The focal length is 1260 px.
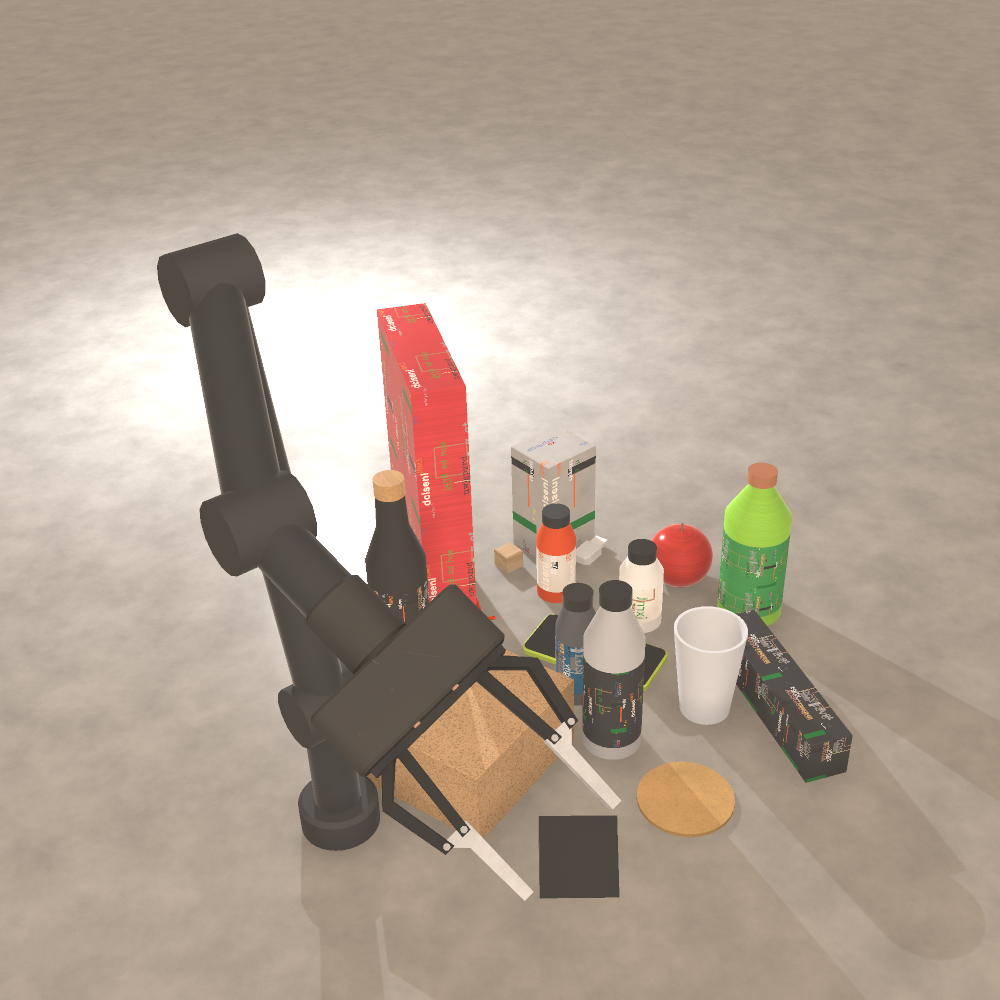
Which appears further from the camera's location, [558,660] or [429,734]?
[558,660]

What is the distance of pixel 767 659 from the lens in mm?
1239

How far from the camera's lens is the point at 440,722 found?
1134 millimetres

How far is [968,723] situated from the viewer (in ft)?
4.023

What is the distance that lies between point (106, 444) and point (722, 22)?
258.2 centimetres

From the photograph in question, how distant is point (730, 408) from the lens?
175.5 cm

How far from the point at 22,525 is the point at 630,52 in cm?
238.0

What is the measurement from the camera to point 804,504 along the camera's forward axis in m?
1.551

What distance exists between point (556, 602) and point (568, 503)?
4.52 inches

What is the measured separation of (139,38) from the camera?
12.002ft

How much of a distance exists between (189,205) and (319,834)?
1700 millimetres

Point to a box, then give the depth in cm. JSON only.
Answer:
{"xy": [791, 705], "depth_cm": 118.4}

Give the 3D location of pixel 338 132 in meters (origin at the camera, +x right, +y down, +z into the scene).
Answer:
(-0.365, -0.831, 2.858)

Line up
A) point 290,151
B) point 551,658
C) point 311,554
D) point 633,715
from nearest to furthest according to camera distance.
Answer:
point 311,554
point 633,715
point 551,658
point 290,151

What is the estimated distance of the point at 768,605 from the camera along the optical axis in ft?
4.402

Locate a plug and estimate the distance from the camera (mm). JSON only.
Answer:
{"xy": [590, 550], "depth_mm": 1460}

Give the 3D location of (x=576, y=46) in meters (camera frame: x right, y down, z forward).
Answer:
(0.208, -1.235, 3.441)

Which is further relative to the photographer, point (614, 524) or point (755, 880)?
point (614, 524)

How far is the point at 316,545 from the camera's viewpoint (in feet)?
2.738
